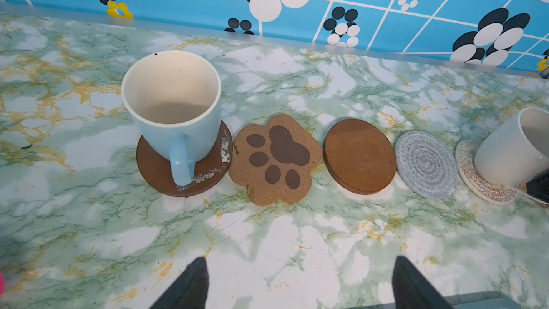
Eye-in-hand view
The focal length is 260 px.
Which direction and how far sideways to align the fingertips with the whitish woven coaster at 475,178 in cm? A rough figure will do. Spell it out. right twenty-eight centimetres
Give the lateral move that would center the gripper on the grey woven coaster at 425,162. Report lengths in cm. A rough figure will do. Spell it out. right twenty centimetres
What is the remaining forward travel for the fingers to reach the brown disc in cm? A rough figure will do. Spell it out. nineteen centimetres
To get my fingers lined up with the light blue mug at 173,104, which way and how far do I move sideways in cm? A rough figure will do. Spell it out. left fourteen centimetres
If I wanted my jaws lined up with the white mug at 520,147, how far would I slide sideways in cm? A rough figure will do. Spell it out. right twenty-nine centimetres
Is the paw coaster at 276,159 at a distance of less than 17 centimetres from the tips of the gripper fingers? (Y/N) N
